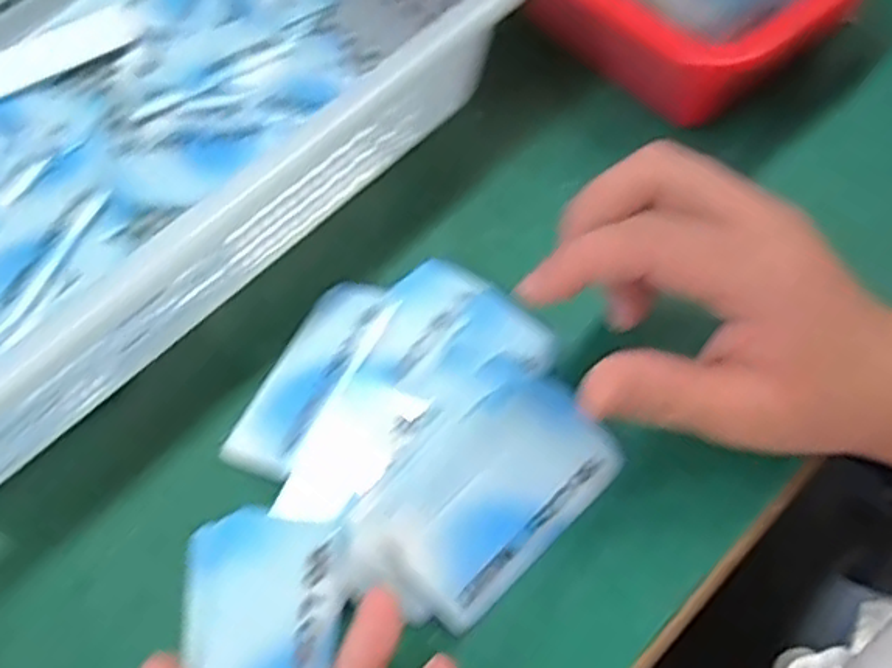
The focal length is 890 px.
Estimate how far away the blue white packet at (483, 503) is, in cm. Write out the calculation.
Endpoints: (559, 382), (357, 592)
True size ≈ 10.0 cm
Apparent size = √((559 - 357)² + (592 - 382)²) = 291 px
Depth = focal length · true size / apparent size = 890 · 10.0 / 291 = 30.6 cm
